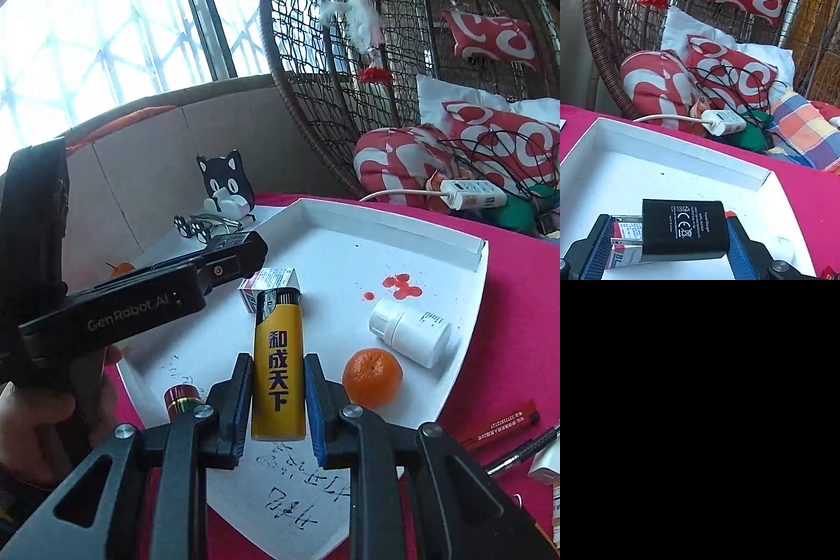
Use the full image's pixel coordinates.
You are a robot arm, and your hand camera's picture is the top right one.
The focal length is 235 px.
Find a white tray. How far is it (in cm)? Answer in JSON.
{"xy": [678, 148], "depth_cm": 30.2}
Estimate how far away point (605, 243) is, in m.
0.100
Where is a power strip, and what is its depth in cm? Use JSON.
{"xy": [723, 122], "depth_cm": 43.7}
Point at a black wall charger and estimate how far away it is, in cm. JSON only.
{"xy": [684, 230], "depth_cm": 10.6}
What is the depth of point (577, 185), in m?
0.231
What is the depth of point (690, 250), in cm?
10.3
